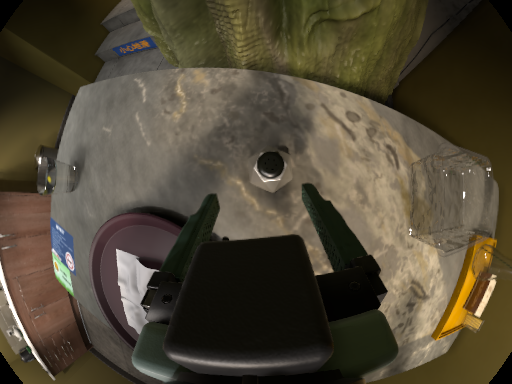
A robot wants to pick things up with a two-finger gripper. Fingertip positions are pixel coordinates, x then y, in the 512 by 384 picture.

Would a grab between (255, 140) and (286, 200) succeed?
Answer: Yes

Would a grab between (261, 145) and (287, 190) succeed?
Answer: Yes

